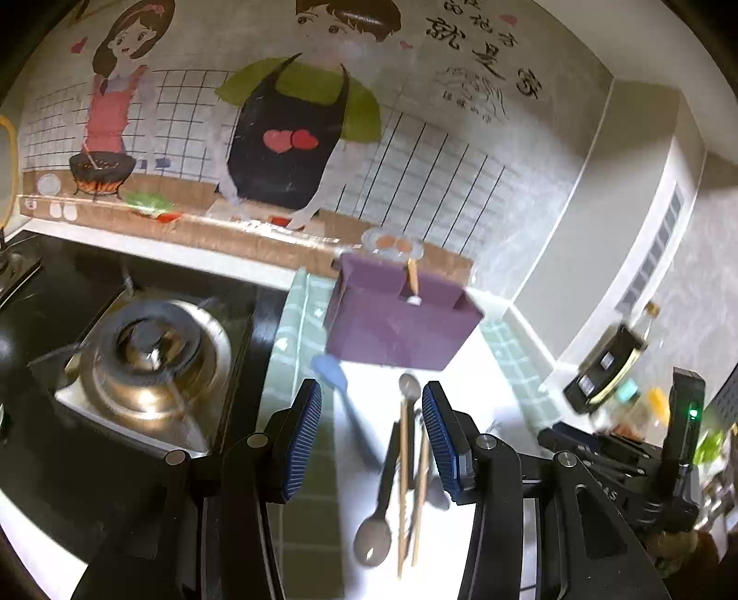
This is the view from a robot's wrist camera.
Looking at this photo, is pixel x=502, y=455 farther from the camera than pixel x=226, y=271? Nope.
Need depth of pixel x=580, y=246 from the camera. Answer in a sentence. It's roughly 425 millimetres from the lens.
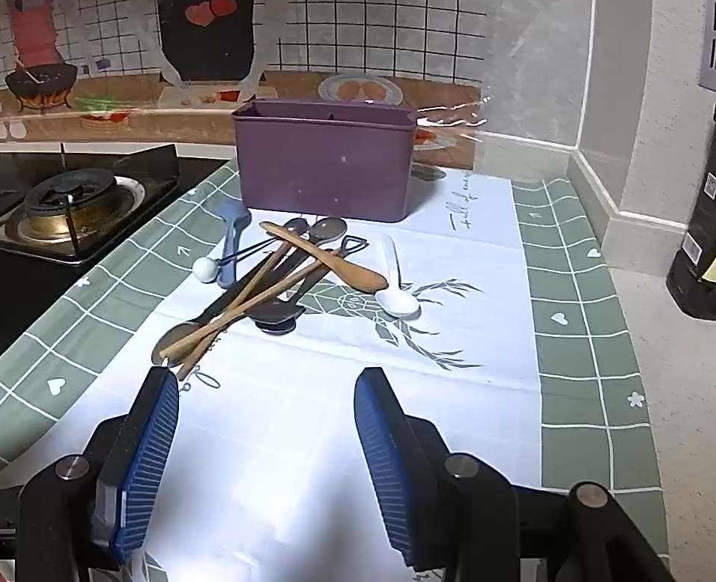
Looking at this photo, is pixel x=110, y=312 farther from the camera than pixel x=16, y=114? Nope.
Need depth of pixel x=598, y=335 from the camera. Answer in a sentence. It's roughly 342 millimetres from the lens.
